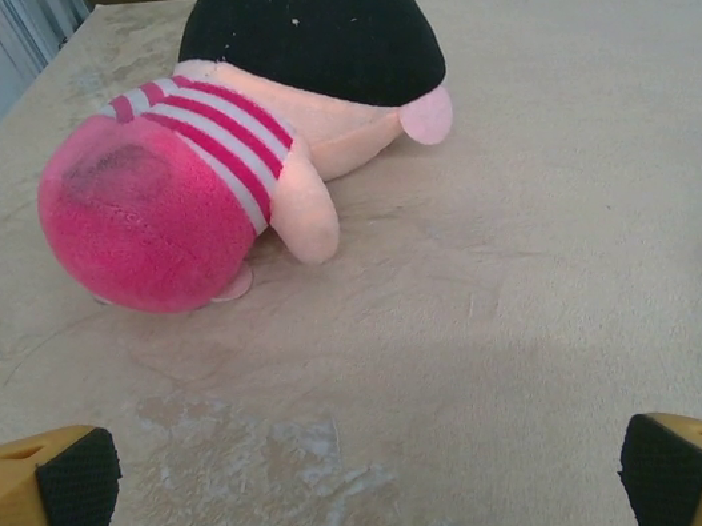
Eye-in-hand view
Question: distance camera the point at (680, 185)
Measure in inches.
Answer: 8.8

Question: Depth of the point at (613, 301) from the viewer in inches?
Answer: 7.5

Question: depth check: the point at (53, 486) beyond the point at (472, 285)? Answer yes or no.
Answer: no

Question: Going by depth from the camera, is the point at (592, 442) the nearer one relative to the point at (195, 65)? Answer yes or no.
Answer: yes

Question: What distance is there between the point at (680, 185) and the point at (53, 486) in inches?
Answer: 9.7

Question: Would the point at (540, 325) be more than 4.6 inches from the camera in this shot? Answer yes or no.
Answer: yes

